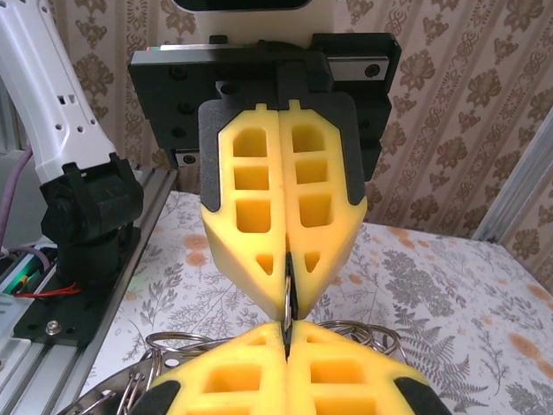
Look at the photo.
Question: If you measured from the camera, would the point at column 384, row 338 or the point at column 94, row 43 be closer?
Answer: The point at column 384, row 338

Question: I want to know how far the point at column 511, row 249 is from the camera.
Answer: About 0.763 metres

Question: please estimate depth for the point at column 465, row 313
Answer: About 0.514 metres

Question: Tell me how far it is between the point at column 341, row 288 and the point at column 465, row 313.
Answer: About 0.196 metres

